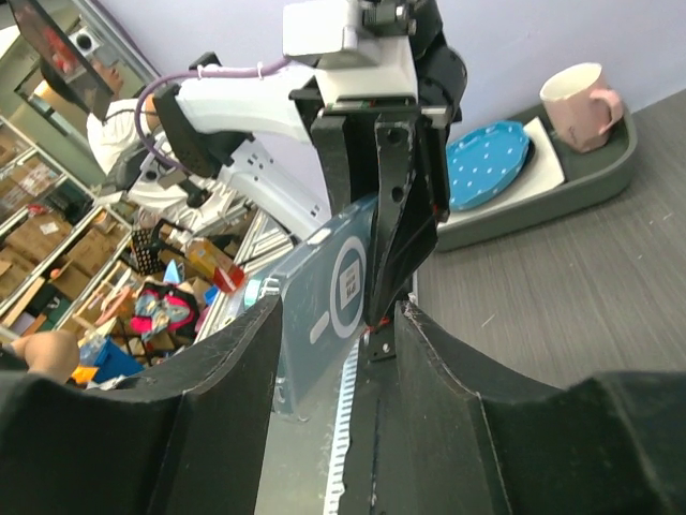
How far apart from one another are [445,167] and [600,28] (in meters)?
0.581

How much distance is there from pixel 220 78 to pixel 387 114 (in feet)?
0.919

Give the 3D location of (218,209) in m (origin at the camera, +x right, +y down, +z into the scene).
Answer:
(-0.453, -0.169, 1.502)

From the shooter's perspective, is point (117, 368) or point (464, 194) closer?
point (464, 194)

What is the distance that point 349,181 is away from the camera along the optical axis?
0.824 feet

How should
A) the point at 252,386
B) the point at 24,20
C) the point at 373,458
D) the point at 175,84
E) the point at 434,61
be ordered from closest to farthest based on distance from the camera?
the point at 252,386 < the point at 434,61 < the point at 175,84 < the point at 373,458 < the point at 24,20

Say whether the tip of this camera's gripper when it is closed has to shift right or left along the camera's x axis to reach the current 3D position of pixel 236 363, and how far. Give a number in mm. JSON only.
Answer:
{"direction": "left", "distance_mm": 20}

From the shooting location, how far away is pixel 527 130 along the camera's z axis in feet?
2.353

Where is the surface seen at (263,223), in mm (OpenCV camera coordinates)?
(-247, -101, 1273)

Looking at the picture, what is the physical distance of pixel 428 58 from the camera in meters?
0.291

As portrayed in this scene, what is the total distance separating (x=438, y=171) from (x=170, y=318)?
2838mm

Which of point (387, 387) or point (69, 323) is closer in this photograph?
point (387, 387)

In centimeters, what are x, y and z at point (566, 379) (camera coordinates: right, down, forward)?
(23.2, 12.8, 43.6)

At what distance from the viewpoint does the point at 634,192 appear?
54.9cm

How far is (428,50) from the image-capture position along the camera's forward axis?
289 millimetres

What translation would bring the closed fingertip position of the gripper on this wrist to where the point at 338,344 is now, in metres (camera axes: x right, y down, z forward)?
(-0.001, 0.027, 0.066)

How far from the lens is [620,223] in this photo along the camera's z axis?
1.737ft

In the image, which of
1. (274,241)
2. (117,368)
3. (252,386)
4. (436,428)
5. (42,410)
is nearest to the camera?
(42,410)

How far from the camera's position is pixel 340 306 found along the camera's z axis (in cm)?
21.6

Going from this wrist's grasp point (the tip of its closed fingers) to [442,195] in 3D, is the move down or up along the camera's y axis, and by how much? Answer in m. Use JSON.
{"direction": "up", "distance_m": 0.058}

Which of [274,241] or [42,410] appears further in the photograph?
[274,241]

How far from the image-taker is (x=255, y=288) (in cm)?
16.4

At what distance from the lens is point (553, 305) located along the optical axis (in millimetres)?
505

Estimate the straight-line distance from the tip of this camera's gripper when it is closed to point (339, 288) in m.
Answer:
0.063

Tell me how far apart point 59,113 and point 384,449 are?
465.4 cm

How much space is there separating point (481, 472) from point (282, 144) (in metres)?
0.837

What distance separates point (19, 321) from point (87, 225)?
1085 mm
